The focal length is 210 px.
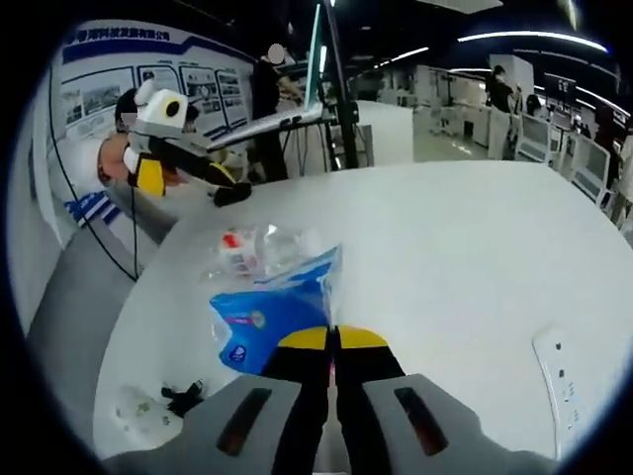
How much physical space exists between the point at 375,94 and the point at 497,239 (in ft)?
15.906

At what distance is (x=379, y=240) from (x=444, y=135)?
429.6cm

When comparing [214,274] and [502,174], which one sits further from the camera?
[502,174]

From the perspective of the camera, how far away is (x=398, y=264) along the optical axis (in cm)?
23.0

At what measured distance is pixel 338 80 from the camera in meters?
0.445

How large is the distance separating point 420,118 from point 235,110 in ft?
11.869

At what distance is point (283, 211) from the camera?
1.206 ft

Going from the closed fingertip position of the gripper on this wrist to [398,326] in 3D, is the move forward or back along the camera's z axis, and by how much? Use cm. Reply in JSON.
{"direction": "forward", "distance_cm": 4.2}

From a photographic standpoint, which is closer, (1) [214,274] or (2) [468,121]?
(1) [214,274]

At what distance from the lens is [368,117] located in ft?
4.950

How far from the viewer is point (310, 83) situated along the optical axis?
0.328m

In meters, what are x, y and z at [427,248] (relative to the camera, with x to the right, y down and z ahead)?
(0.125, 0.023, 0.239)

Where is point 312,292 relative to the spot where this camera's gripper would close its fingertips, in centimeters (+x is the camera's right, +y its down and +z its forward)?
(-2.1, -1.6, 0.1)

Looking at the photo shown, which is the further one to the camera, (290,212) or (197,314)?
(290,212)

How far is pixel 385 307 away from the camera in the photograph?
18.9cm

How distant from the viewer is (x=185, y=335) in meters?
0.181

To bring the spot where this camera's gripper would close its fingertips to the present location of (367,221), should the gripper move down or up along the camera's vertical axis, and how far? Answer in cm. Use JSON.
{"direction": "up", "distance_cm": 6.9}

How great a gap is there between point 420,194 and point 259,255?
0.287 m

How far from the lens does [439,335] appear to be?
0.496ft

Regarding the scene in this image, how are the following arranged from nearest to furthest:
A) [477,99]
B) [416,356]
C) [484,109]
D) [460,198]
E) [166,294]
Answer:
[416,356]
[166,294]
[460,198]
[484,109]
[477,99]

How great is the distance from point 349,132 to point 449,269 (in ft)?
1.524

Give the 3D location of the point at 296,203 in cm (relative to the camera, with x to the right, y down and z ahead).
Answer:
(-5.7, -5.1, 38.4)

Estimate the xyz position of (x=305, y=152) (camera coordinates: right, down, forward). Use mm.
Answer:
(-185, -651, 1665)

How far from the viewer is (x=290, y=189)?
439mm

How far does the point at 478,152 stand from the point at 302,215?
3427 mm

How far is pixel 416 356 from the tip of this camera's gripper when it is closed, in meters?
0.083

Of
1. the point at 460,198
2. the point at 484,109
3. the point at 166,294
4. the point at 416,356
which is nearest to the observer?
the point at 416,356
